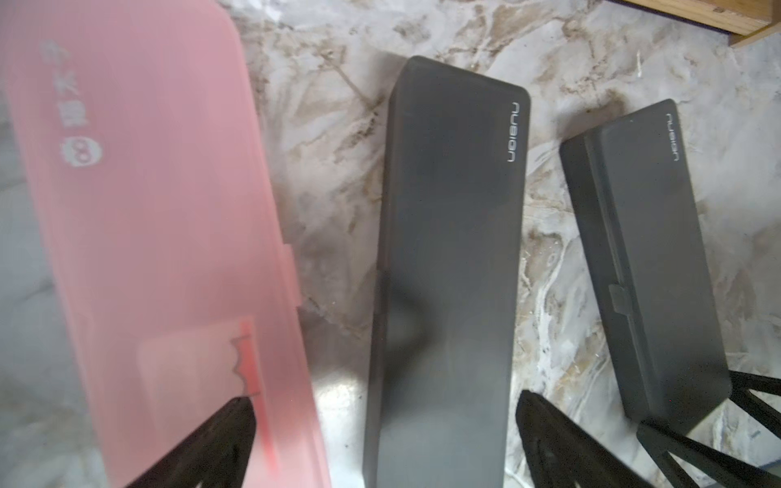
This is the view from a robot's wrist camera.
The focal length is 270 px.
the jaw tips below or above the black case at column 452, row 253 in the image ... below
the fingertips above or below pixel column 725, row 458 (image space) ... above
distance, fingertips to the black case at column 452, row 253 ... 6.6 centimeters
